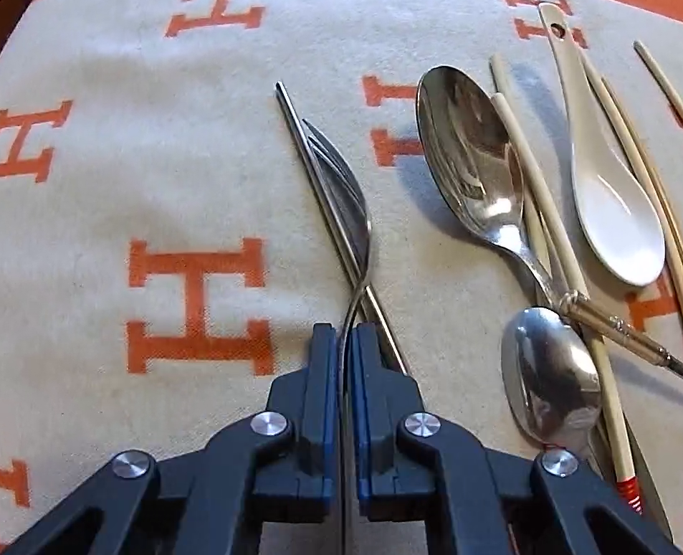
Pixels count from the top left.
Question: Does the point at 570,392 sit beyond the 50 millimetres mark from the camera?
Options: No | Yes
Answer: Yes

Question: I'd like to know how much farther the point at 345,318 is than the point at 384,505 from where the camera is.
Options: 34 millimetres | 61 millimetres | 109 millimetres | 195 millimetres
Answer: 61 millimetres

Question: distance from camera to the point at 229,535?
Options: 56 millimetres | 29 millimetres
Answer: 56 millimetres

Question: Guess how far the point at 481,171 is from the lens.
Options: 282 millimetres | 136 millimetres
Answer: 136 millimetres

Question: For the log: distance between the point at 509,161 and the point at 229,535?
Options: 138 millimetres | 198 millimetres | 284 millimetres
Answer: 138 millimetres

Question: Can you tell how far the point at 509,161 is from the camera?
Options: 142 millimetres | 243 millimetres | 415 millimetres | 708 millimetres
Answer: 142 millimetres

